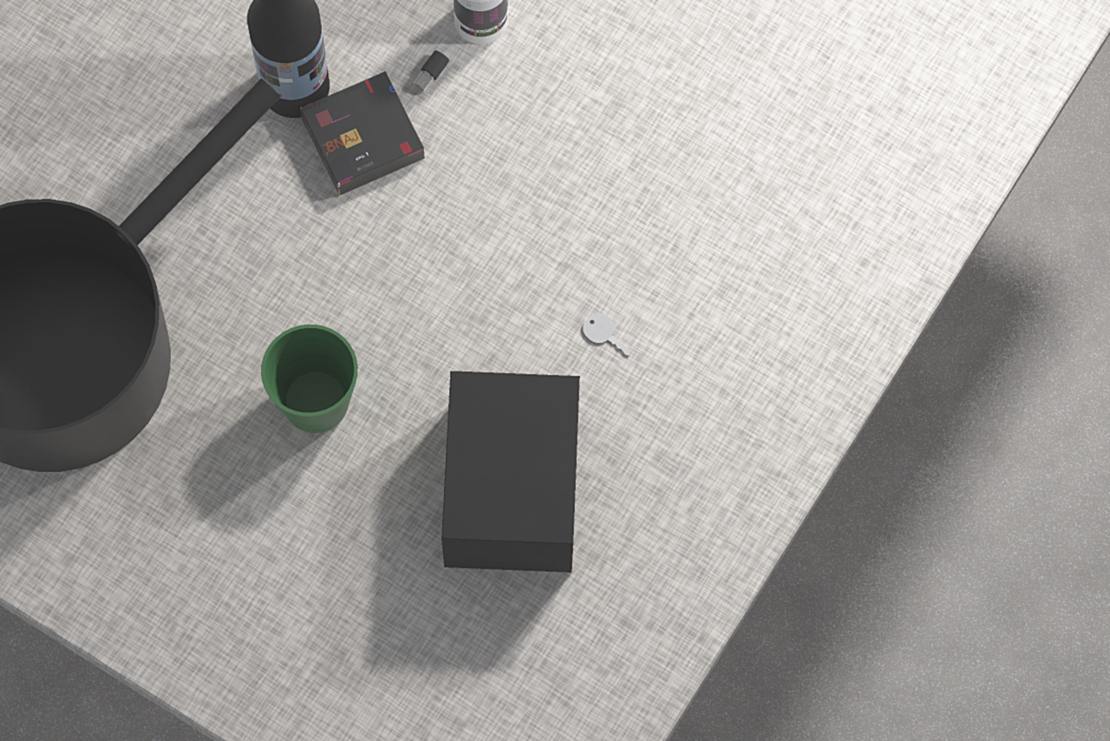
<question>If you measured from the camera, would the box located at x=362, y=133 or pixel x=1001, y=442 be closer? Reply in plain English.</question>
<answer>It's the box located at x=362, y=133.</answer>
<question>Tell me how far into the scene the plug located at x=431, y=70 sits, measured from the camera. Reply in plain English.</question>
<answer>Somewhere near 271 cm.</answer>
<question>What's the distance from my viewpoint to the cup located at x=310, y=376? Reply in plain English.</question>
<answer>Looks like 263 cm.</answer>
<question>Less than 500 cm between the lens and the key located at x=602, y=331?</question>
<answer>Yes.</answer>
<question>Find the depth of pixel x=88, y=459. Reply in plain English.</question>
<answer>The camera is 259 cm from pixel x=88, y=459.</answer>
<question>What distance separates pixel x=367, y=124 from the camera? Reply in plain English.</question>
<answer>The depth is 268 cm.</answer>
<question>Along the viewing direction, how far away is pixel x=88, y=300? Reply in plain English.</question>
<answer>It's roughly 265 cm from the lens.</answer>
